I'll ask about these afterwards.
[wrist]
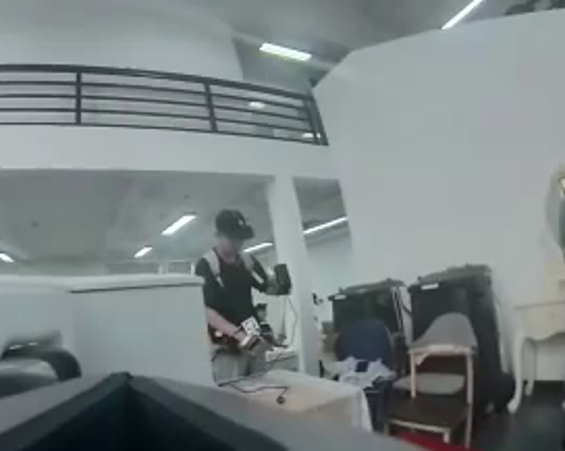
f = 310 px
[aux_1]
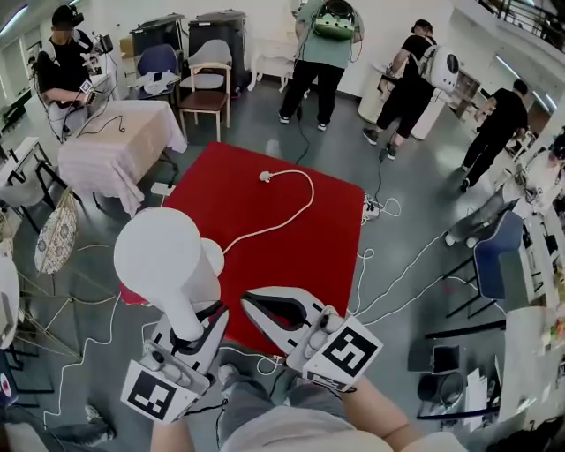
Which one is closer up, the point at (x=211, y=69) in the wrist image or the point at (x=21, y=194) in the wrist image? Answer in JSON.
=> {"value": "point at (x=21, y=194) in the wrist image"}
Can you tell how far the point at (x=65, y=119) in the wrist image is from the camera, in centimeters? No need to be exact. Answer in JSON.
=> {"value_cm": 232}
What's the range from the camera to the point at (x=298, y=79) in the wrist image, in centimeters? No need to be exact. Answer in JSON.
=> {"value_cm": 416}
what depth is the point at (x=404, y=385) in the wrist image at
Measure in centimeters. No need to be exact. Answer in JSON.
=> {"value_cm": 176}
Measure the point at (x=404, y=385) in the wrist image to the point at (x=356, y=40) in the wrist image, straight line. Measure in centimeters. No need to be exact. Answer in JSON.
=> {"value_cm": 482}
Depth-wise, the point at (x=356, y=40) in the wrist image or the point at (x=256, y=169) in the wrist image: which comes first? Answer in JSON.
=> {"value": "point at (x=256, y=169) in the wrist image"}
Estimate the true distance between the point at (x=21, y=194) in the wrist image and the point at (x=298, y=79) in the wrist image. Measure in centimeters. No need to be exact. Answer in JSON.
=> {"value_cm": 373}
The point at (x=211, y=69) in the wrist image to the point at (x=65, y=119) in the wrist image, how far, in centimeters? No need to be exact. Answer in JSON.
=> {"value_cm": 174}
